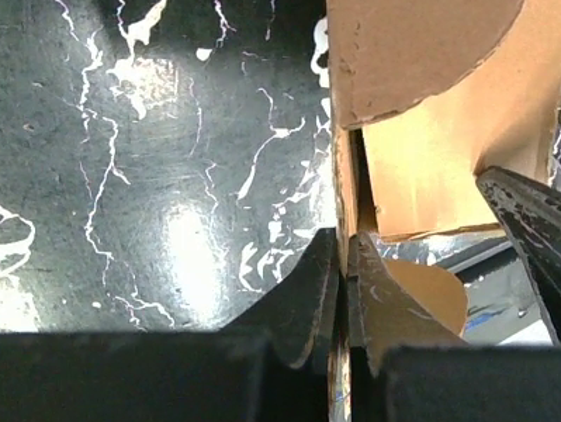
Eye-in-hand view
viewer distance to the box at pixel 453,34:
12.7 cm.
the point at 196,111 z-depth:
23.7 cm.
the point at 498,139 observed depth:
16.0 cm.
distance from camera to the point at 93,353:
3.5 cm.
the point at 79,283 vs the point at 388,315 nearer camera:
The point at 388,315.
